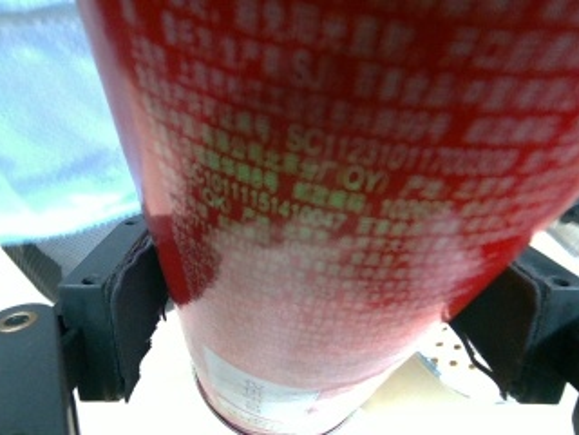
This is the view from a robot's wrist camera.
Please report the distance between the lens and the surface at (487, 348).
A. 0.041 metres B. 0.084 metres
B
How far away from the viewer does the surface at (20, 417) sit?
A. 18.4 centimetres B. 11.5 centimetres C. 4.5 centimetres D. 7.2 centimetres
C
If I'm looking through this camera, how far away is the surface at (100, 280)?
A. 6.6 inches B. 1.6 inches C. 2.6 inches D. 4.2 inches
C
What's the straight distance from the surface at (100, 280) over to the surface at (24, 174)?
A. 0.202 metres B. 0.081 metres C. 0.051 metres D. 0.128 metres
D
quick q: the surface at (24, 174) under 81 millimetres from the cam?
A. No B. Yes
A
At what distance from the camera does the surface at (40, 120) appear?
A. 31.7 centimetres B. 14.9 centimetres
B
